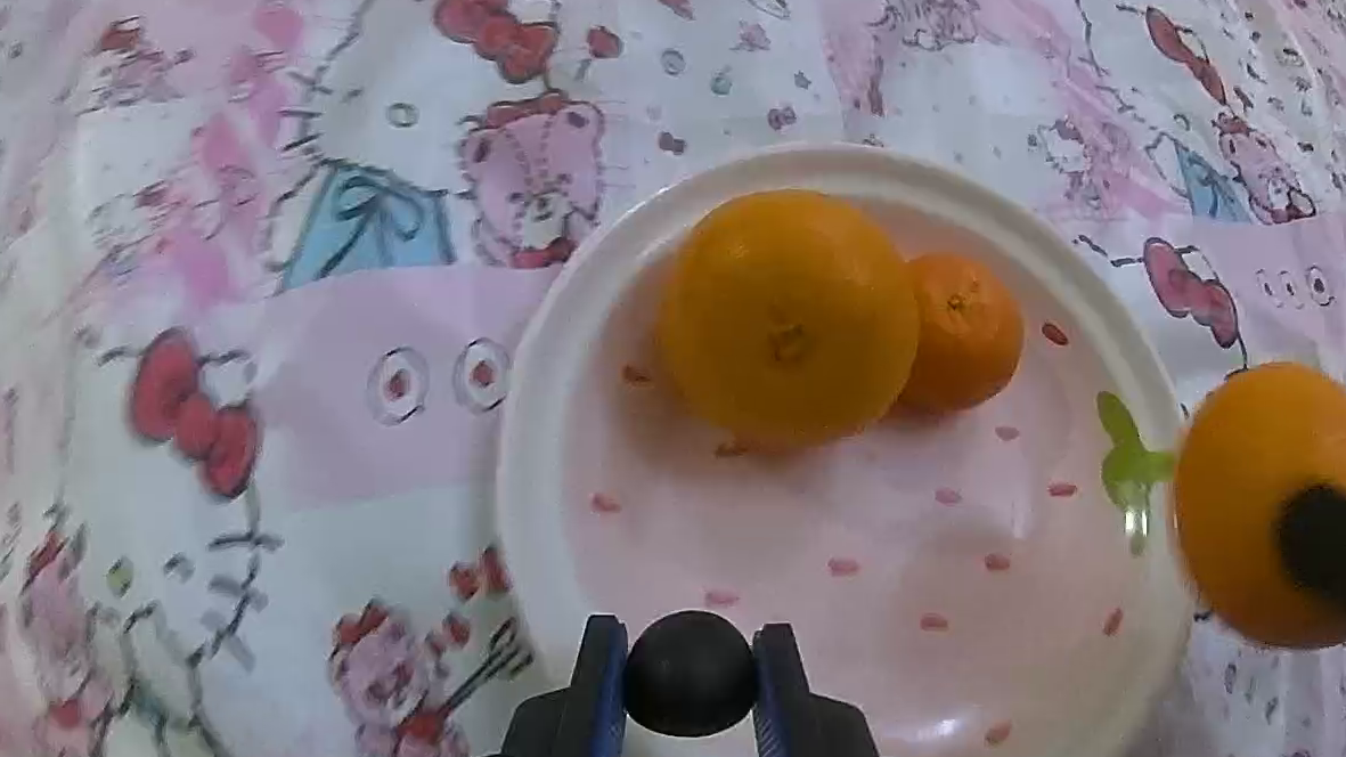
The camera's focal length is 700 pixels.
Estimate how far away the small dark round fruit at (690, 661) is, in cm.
11.6
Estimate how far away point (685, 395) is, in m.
0.171
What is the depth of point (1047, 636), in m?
0.179
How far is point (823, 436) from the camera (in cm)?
16.6
